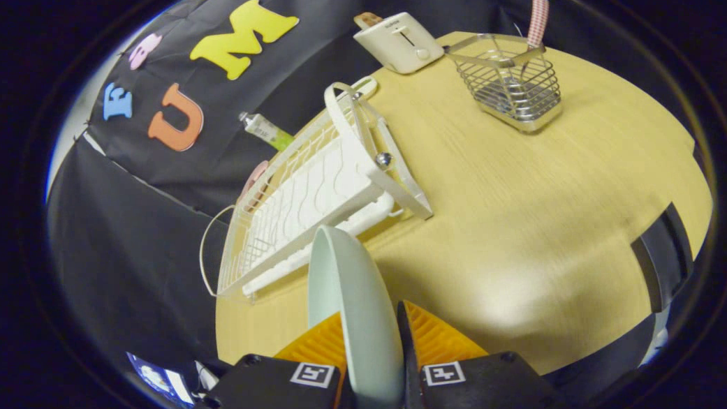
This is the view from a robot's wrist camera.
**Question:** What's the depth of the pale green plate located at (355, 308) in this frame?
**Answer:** around 8.5 centimeters

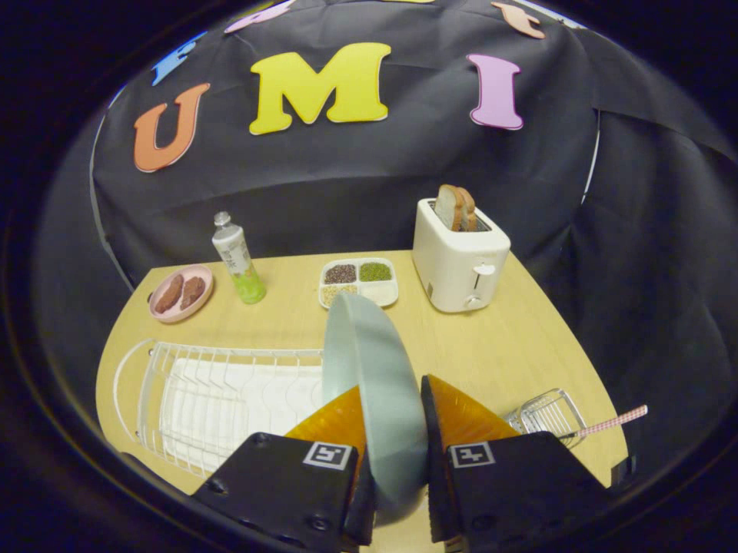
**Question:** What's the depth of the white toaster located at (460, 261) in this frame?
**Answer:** around 37.3 centimeters

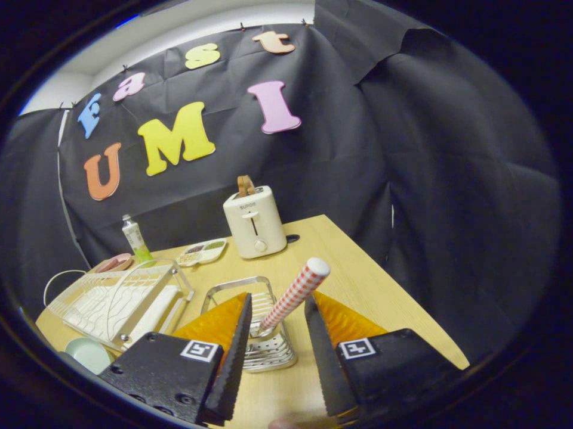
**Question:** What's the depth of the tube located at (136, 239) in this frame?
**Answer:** around 48.1 centimeters

